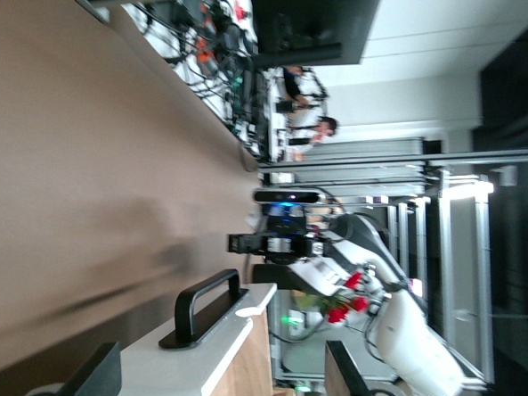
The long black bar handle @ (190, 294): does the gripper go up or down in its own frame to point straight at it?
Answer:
Down.
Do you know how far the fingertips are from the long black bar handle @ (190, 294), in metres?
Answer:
0.168 m.
